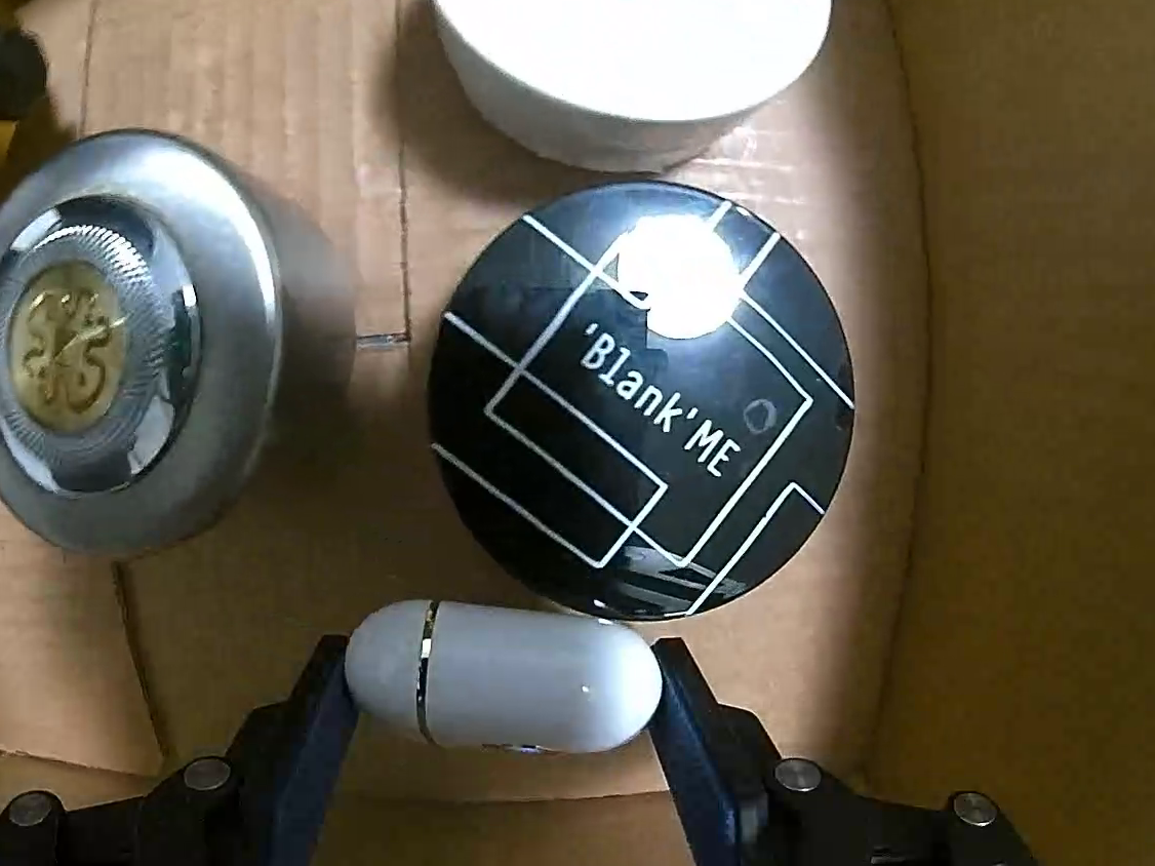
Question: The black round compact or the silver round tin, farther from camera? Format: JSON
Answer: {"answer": "black round compact"}

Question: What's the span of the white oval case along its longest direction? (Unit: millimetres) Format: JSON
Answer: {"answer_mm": 52}

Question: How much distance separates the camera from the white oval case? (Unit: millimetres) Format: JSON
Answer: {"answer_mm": 94}

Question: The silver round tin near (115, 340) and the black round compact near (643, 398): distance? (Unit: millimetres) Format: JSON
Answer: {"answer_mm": 79}

